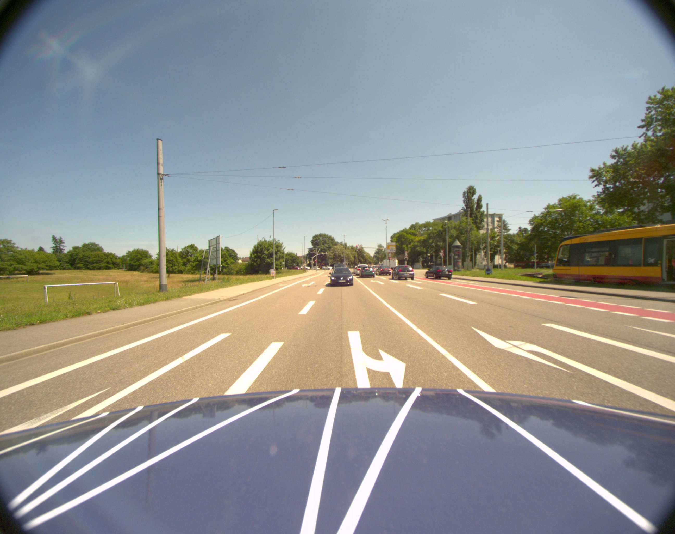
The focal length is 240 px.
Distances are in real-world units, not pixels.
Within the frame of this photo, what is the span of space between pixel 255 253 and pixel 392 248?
40.2m

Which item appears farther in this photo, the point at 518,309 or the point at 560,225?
the point at 560,225

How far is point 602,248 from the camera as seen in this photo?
14564 millimetres

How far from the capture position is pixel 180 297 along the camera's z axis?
512 inches

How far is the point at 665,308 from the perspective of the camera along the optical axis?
27.9 feet

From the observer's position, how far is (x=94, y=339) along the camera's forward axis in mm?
5924

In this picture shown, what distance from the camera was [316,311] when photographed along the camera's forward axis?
8.92 meters

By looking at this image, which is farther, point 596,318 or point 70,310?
point 70,310

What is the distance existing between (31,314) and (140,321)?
581cm

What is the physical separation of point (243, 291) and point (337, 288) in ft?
21.6

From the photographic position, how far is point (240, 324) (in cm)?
734

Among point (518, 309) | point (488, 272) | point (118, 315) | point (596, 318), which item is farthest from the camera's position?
point (488, 272)

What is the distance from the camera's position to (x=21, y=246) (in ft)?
241

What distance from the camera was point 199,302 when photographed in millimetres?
12036

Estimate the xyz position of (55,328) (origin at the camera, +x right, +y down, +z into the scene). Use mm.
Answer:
(-8306, 1712, 6946)

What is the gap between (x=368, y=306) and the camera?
9.59 metres

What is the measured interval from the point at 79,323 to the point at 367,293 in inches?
462

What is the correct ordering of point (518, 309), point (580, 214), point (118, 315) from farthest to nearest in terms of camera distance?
point (580, 214) > point (118, 315) > point (518, 309)

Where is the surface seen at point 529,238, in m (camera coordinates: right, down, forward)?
(57.72, -9.43, 71.76)

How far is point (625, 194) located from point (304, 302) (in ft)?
104

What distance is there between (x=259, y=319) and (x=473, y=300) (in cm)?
871

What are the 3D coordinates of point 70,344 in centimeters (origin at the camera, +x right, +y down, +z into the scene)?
(-623, 174, 550)

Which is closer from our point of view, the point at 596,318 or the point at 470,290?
the point at 596,318
